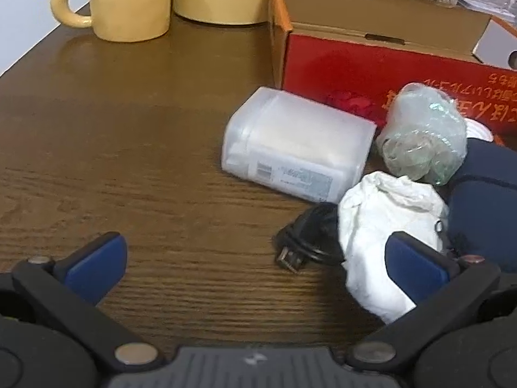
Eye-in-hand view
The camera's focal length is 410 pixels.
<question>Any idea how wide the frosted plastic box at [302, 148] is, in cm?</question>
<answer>~8.3 cm</answer>
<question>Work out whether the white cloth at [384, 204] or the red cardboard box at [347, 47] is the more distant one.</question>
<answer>The red cardboard box</answer>
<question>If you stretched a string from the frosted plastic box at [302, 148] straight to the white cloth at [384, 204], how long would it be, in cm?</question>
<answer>~5.7 cm</answer>
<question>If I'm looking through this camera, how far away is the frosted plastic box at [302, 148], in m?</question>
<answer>~0.232 m</answer>
